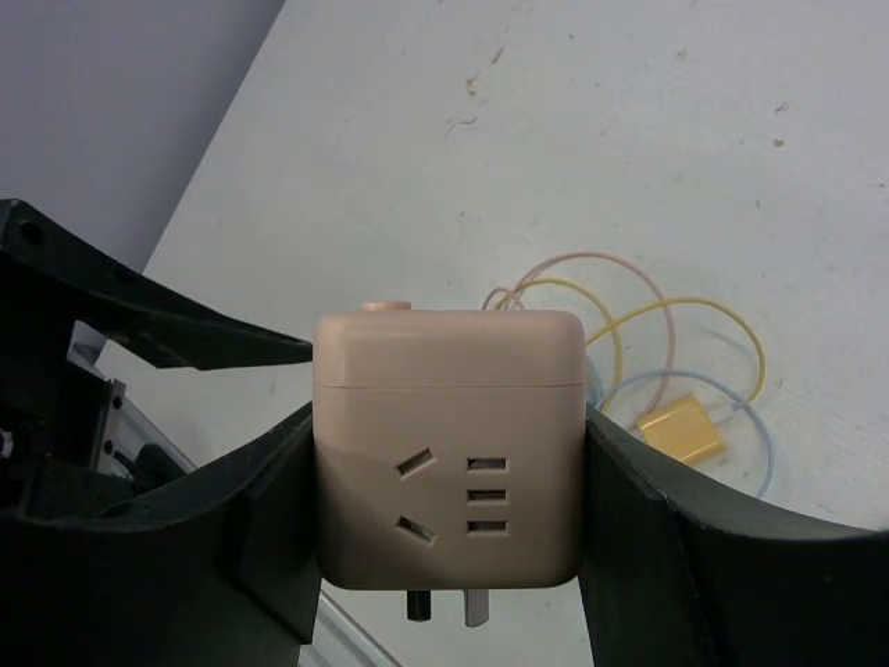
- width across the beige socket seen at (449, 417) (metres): 0.054
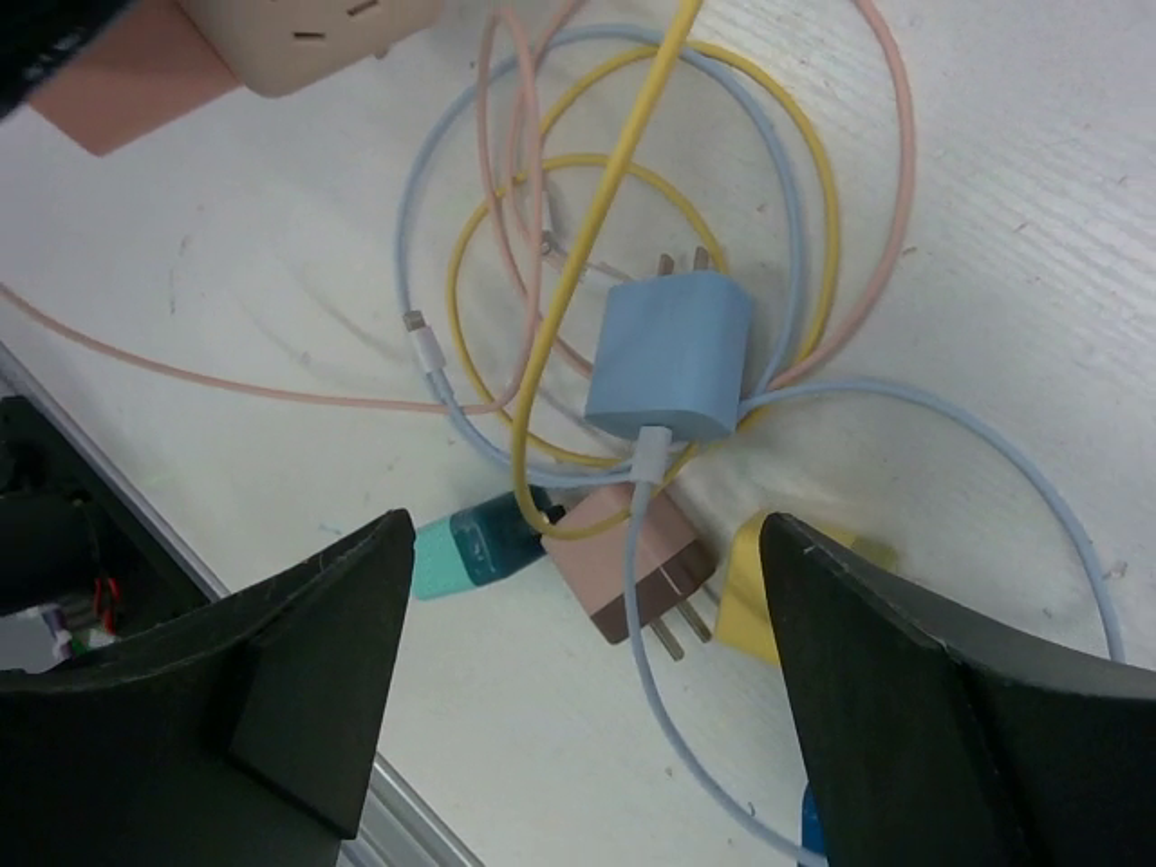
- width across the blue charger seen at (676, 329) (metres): 0.041
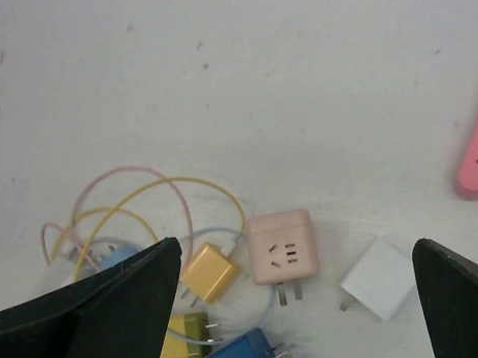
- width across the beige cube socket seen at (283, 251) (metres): 0.056
